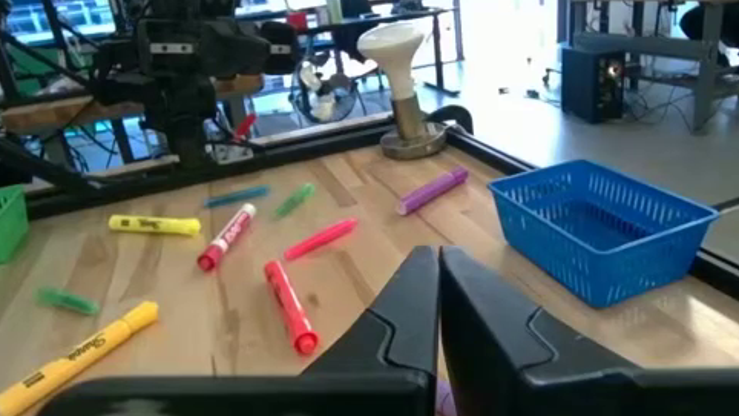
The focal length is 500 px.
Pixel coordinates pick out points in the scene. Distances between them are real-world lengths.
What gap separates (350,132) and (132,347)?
0.507 metres

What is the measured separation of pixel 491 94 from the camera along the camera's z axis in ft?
13.768

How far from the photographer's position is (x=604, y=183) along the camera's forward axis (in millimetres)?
445

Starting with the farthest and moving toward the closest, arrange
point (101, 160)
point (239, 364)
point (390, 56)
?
1. point (101, 160)
2. point (390, 56)
3. point (239, 364)

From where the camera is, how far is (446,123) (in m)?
0.770

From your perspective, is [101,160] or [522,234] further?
[101,160]

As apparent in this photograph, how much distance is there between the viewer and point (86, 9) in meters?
3.481

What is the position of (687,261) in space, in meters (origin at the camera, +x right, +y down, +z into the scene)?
(0.238, 0.040, 0.360)

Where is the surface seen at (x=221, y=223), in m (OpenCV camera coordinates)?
(-0.170, 0.017, 0.590)

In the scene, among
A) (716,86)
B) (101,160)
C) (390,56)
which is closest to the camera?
(390,56)

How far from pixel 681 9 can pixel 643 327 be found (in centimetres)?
367.8

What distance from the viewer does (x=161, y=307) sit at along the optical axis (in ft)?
1.464

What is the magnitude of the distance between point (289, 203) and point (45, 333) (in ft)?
0.888

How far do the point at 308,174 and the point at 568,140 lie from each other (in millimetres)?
2699

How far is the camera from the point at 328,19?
371.8 centimetres

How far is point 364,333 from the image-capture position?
68mm

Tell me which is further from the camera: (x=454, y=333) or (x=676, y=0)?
(x=676, y=0)

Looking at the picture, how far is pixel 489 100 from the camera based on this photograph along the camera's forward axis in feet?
13.415

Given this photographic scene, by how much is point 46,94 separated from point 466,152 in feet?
5.022

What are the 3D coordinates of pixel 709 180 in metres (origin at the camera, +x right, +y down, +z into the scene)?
(1.640, -0.132, 2.299)

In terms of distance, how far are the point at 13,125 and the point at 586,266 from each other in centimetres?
173.3

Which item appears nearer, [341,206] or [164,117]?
[341,206]

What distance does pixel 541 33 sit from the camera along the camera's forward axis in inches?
180.83
